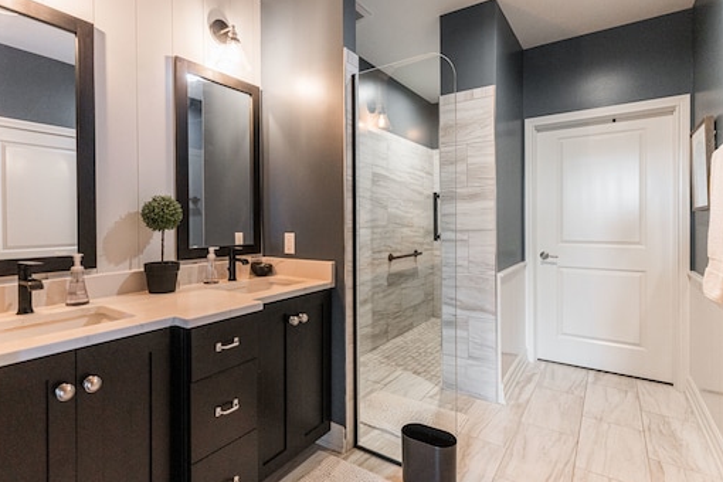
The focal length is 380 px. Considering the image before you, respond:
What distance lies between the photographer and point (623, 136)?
3.07m

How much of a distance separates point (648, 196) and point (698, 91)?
2.50ft

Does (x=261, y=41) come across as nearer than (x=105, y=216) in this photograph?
No

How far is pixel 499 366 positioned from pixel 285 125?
83.1 inches

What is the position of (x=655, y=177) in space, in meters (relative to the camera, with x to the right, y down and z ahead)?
(2.21, -0.48, 2.99)

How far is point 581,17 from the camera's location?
2836 millimetres

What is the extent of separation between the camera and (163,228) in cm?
172

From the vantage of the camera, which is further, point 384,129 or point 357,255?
point 384,129

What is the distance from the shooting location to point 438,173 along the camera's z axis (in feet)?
7.96

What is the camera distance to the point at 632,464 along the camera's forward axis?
202cm

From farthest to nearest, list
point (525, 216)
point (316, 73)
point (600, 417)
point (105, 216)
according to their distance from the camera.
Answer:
point (525, 216), point (600, 417), point (316, 73), point (105, 216)

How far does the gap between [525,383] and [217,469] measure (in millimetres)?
2379

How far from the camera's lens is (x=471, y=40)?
2.69 m

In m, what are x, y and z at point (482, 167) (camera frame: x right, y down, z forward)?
(0.82, -0.51, 2.66)

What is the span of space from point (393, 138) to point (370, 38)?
1068 millimetres

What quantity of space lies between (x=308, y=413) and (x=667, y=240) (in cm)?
286

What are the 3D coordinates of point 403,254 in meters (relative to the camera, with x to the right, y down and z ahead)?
(0.26, 0.08, 2.49)

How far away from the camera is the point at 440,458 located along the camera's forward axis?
5.54 feet

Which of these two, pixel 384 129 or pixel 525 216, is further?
pixel 525 216

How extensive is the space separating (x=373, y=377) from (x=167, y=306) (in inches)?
50.4

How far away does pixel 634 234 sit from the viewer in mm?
3071

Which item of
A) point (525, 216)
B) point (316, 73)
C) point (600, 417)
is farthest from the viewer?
point (525, 216)

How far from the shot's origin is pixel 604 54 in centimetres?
304
